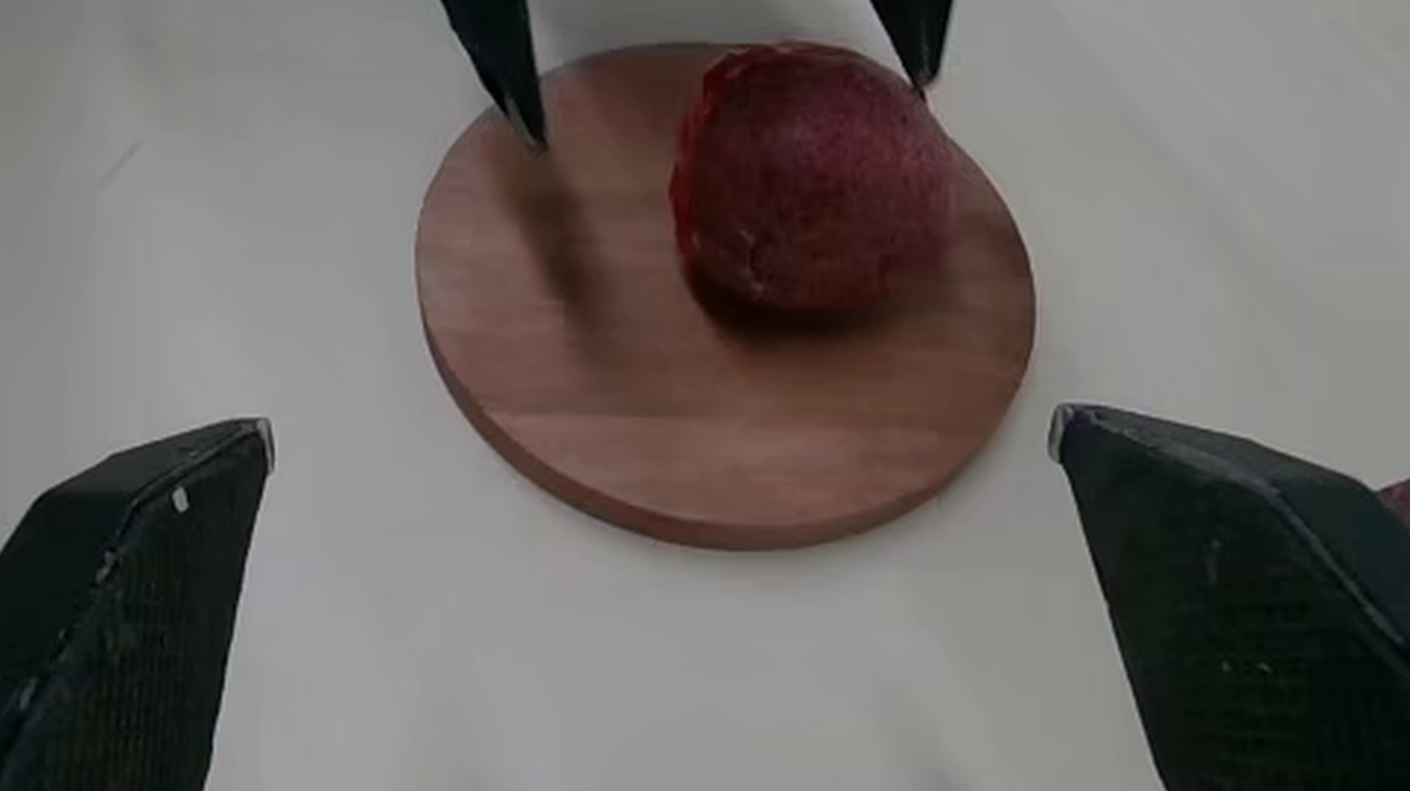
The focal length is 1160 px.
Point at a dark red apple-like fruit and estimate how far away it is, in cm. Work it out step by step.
Location: (813, 170)
Opposite edges: (676, 171), (950, 186)
Span in pixels = √((950 - 676)² + (186 - 171)²) = 274 px
Actual span ≈ 5.4 cm
Depth = focal length × actual span / span in pixels = 1160 × 5.4 / 274 = 22.9 cm
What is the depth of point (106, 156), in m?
0.28
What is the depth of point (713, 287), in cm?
25.7
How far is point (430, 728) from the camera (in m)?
0.21
